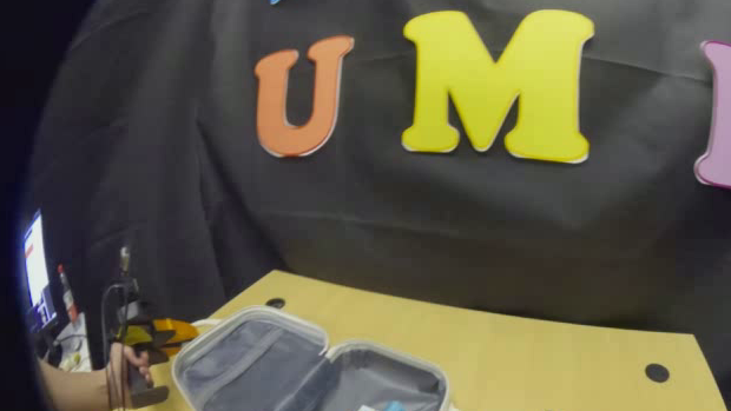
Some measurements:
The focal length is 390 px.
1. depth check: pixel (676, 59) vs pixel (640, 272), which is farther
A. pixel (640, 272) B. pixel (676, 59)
A. pixel (640, 272)
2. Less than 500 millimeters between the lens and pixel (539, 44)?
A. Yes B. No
B. No
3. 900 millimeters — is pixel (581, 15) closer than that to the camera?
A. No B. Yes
B. Yes
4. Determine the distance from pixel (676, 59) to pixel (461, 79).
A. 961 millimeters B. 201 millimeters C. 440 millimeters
C. 440 millimeters
